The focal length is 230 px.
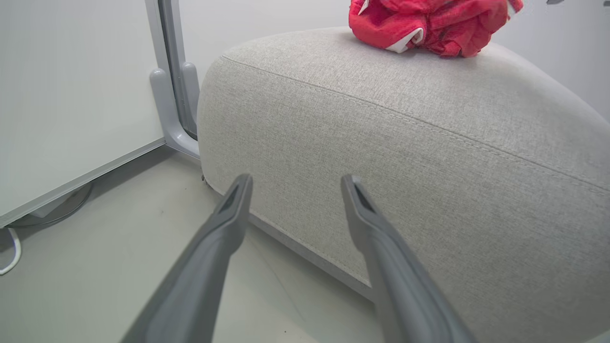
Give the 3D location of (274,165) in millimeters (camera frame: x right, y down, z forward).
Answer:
(-39, 1, 298)

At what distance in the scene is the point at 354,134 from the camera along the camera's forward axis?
9.20 inches

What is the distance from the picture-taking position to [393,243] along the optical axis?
0.222 ft

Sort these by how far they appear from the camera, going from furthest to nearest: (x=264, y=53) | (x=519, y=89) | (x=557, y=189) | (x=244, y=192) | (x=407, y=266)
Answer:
(x=264, y=53) > (x=519, y=89) > (x=557, y=189) > (x=244, y=192) > (x=407, y=266)

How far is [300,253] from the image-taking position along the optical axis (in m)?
0.392

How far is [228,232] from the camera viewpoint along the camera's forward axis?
77 millimetres

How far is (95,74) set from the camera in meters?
0.403

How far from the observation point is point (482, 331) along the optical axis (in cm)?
23.8

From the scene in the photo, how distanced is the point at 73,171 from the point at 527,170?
67.2 centimetres

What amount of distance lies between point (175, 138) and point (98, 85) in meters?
0.195

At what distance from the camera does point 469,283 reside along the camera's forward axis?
0.728ft

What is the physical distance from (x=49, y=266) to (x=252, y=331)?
0.373 meters

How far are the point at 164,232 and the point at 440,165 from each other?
0.499 meters

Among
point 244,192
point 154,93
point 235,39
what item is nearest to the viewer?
point 244,192

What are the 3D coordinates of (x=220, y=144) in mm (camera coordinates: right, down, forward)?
(-123, -29, 341)

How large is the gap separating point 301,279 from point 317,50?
0.382 metres

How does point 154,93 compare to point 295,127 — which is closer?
point 295,127

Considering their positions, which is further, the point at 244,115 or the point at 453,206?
the point at 244,115

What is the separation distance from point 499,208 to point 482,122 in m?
0.076

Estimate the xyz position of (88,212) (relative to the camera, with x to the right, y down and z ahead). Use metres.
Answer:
(-0.454, 0.103, 0.471)

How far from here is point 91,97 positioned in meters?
0.411

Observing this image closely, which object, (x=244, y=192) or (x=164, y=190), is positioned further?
(x=164, y=190)

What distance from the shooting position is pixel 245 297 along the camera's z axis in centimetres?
38.9
